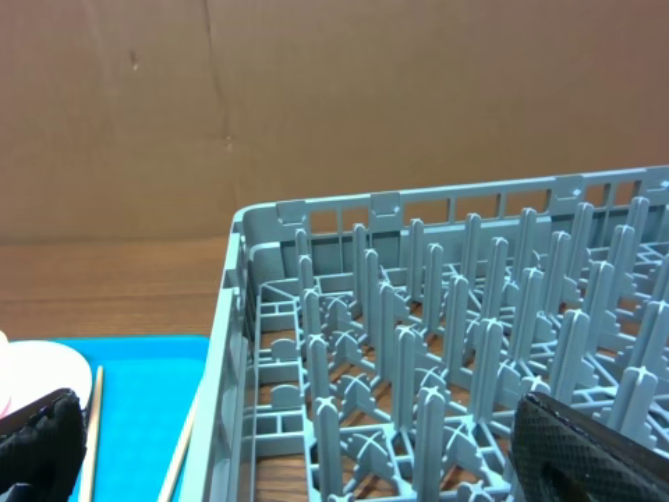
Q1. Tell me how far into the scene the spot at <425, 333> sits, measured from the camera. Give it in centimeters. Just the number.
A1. 39.5

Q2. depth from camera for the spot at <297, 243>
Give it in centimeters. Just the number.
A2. 43.0

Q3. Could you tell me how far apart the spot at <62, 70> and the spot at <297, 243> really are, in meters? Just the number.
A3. 0.402

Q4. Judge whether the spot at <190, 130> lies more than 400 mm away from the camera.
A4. Yep

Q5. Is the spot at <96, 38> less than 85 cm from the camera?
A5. Yep

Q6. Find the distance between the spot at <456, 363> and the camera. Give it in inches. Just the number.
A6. 13.7

